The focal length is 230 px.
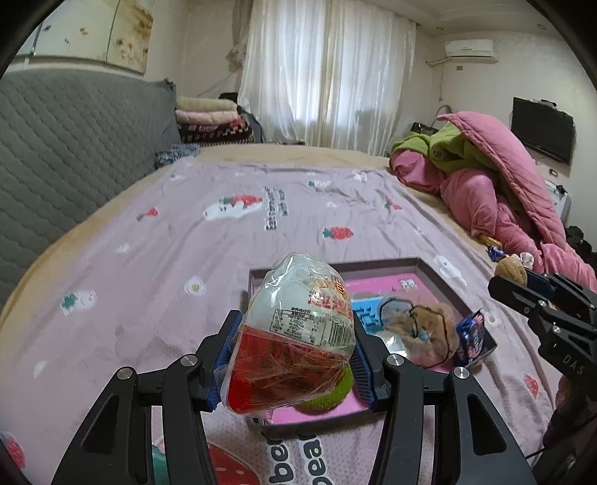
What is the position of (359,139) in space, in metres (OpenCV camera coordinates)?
(0.828, -1.507, 2.631)

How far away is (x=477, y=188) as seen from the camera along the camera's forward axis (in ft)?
1.760

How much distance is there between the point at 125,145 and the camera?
2.396 feet

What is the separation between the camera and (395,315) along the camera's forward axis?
25.2 cm

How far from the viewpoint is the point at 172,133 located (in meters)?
1.298

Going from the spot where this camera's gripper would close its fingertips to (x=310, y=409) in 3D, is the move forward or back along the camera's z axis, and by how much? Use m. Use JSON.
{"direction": "forward", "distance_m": 0.051}

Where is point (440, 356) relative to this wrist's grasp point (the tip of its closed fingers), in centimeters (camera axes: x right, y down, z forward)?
(15.9, 7.5, 6.8)

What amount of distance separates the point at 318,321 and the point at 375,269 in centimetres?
32.4

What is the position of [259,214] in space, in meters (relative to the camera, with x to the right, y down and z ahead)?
(-0.083, -0.098, 0.537)

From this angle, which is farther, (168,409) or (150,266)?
(150,266)

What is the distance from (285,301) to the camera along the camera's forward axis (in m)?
0.081

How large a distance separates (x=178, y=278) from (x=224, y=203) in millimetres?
298

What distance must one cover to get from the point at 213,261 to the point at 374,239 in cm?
34.1

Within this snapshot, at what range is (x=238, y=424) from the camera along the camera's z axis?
168mm

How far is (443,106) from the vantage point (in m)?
2.204

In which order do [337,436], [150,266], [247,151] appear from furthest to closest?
[247,151] > [150,266] > [337,436]

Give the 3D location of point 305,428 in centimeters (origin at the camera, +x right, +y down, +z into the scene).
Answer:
(1.0, 15.8, 16.8)

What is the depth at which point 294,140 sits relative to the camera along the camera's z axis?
243.9 centimetres

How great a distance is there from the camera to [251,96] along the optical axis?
209.9cm

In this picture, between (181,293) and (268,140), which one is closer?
(181,293)

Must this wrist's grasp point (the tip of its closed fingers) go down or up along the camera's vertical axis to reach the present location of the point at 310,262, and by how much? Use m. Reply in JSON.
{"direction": "up", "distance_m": 0.032}

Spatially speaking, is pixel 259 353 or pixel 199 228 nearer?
pixel 259 353

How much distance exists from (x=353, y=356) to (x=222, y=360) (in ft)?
0.171

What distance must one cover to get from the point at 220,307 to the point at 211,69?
281.9cm

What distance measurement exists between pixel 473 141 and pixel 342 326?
33.01 inches

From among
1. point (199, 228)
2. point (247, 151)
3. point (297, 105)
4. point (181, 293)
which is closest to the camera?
point (181, 293)

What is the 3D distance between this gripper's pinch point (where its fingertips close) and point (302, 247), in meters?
0.316
